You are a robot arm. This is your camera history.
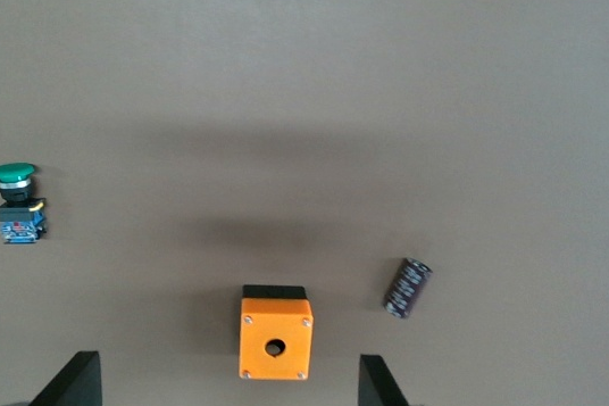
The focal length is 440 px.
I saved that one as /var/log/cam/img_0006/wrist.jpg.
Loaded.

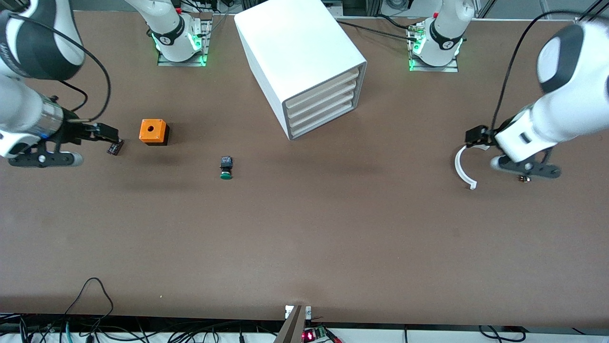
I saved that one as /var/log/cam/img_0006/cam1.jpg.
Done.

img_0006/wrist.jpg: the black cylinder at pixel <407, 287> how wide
3.4 centimeters

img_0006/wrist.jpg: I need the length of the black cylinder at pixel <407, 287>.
6.4 centimeters

